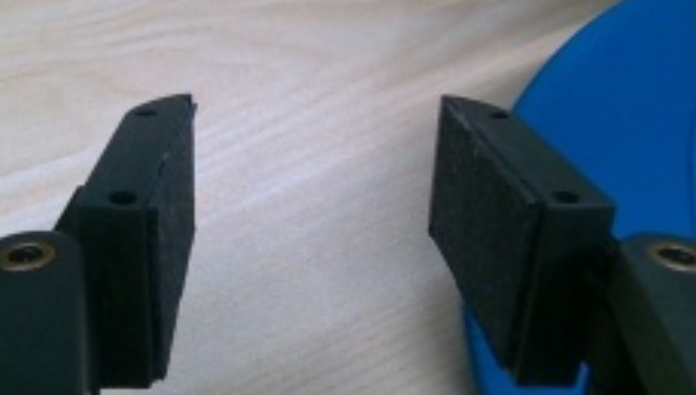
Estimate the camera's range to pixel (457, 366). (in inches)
approximately 6.0 in
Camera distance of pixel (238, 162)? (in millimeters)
approximately 168 mm
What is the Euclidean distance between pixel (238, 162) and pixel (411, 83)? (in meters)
approximately 0.057 m
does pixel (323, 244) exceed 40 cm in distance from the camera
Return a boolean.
false
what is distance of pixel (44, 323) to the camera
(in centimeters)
approximately 6.1 cm
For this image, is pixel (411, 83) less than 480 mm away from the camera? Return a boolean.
true
